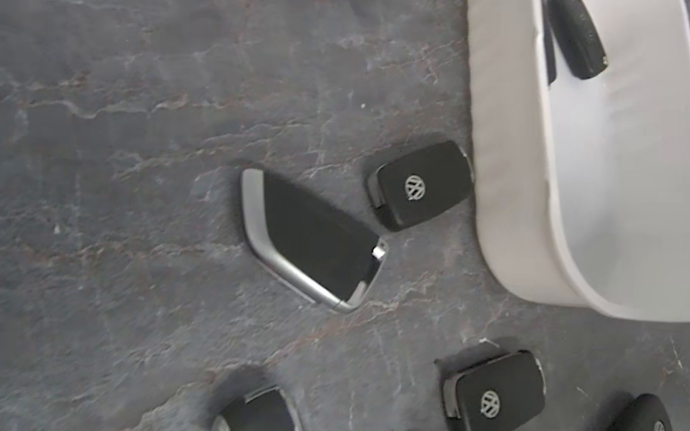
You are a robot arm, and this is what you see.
Comparing the box at column 503, row 53 with point column 220, row 338, the nearer to the camera is point column 220, row 338.
Between point column 127, row 260 and point column 432, row 369, the one closer to the camera is point column 127, row 260.
Relative to the camera, point column 150, row 175 sits at a depth of 21 cm.
As the crow flies, point column 150, row 175 to the box at column 503, row 53 is 20 cm.
The z-distance from the camera to point column 82, row 282 is 20 cm.
From where the picture was taken, point column 62, row 284 is about 19 cm away.
The camera is separated from point column 233, row 187 by 23 cm.
